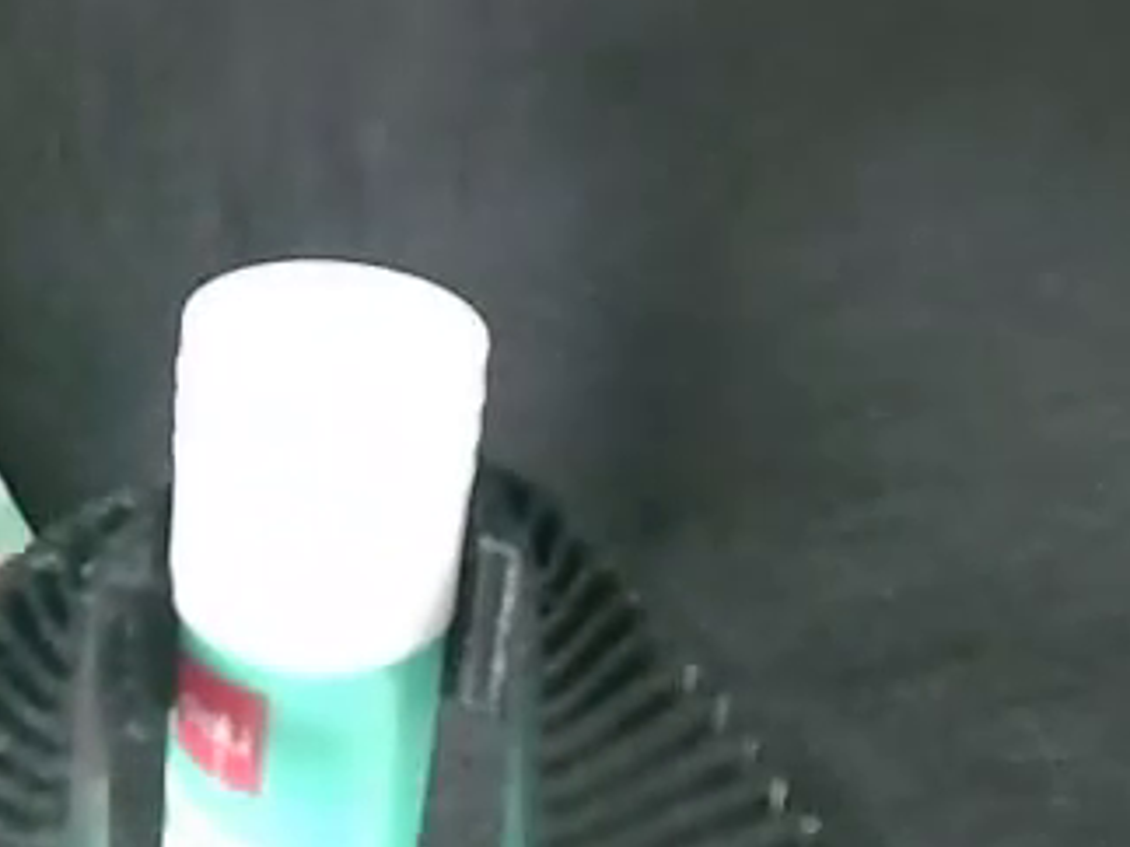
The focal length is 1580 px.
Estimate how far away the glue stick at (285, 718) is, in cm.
12.8
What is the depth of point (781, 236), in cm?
17.1
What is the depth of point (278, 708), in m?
0.124
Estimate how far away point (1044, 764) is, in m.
0.184
